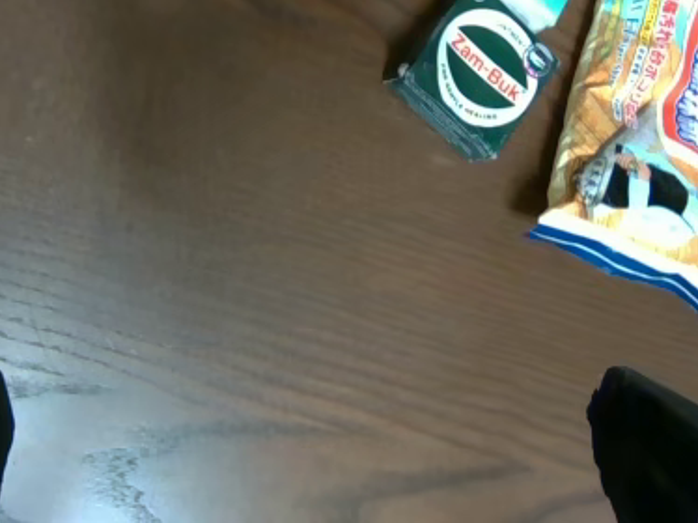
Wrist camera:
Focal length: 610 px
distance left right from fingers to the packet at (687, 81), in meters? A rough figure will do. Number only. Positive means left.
-0.20
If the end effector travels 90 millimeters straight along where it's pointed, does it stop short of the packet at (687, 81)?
Yes
